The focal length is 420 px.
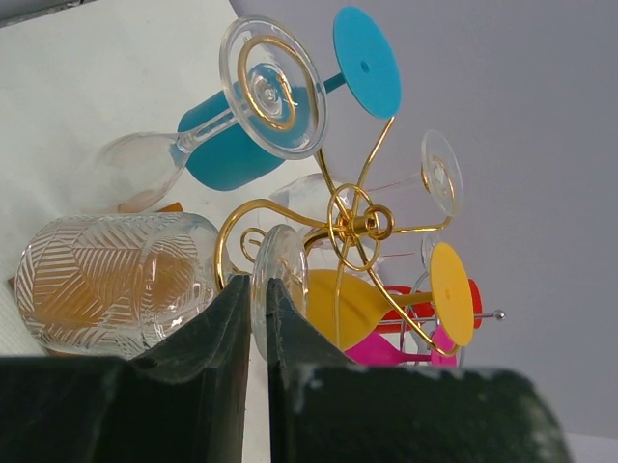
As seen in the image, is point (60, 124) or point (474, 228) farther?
point (474, 228)

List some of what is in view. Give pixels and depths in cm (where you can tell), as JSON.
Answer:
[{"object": "gold rack", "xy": [351, 225], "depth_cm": 27.2}, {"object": "patterned wine glass", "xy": [108, 284]}]

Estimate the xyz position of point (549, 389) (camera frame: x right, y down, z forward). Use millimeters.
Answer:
(514, 339, 929)

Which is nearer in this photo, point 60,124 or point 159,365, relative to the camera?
point 159,365

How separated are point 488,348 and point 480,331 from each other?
0.051 metres

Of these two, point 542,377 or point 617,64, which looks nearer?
point 617,64

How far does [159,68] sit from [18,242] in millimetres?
307

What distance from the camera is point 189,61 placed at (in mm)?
612

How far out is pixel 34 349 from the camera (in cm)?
38.1

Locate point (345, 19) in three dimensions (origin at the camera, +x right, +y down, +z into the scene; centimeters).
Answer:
(2.2, -13.3, 26.5)

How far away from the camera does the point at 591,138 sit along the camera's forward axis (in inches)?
24.13

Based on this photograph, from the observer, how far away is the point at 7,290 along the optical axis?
37.4 centimetres

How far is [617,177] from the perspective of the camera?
2.061 feet

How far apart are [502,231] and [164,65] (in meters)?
0.614

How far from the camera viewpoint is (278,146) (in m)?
0.198

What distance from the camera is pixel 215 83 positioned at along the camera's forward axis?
64.5 cm

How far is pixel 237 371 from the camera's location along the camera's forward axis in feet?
0.300

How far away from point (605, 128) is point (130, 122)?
2.079ft
